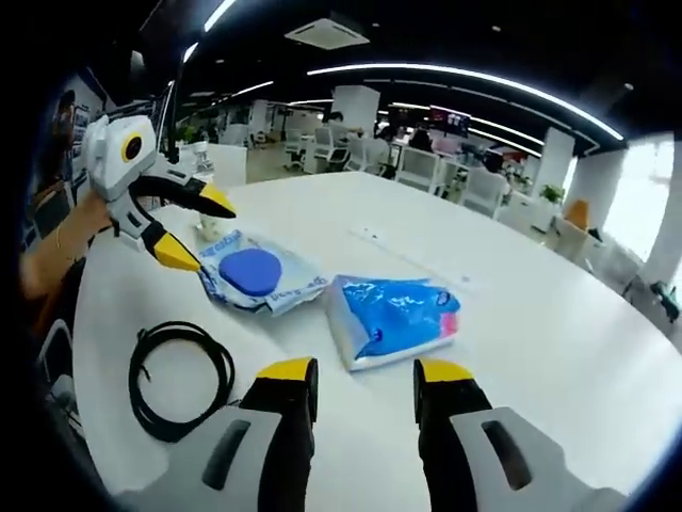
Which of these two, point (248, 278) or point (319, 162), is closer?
point (248, 278)

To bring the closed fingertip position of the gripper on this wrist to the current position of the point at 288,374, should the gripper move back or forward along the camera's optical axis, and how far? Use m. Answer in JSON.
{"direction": "back", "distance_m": 0.043}

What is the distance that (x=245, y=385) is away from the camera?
166 millimetres

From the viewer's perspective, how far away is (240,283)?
10.03 inches

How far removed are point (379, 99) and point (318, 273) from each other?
5.951m

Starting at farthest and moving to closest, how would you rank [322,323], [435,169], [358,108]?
[358,108] → [435,169] → [322,323]

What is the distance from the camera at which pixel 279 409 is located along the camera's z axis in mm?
63

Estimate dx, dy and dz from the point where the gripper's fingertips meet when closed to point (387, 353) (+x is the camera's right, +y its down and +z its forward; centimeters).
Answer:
(1.5, 3.4, 7.4)

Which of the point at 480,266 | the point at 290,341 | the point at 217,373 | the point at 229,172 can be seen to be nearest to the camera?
the point at 217,373

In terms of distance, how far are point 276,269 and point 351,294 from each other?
0.122m

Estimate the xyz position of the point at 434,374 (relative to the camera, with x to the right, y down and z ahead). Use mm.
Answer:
(31, 48, 83)

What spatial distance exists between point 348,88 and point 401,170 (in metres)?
3.571

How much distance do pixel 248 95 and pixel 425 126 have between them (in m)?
4.363

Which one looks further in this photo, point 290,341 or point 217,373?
point 290,341

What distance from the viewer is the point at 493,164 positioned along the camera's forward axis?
2322 millimetres

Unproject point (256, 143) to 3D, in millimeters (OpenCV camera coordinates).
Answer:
(-2541, -2845, 4574)

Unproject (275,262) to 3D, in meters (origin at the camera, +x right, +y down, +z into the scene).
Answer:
(-0.115, 0.004, 0.293)

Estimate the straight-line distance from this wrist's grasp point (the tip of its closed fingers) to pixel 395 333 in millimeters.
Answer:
79

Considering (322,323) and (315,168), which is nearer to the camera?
(322,323)

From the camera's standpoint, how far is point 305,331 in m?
0.238

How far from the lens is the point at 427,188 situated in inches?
98.42

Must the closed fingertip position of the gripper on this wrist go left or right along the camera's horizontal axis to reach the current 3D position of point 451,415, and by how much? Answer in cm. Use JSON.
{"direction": "right", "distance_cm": 1.8}

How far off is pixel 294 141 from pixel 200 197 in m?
4.886

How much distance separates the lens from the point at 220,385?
0.148 meters

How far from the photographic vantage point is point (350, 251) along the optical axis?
399 mm

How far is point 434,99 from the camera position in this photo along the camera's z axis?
4138 mm

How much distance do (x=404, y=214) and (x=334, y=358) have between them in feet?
1.595
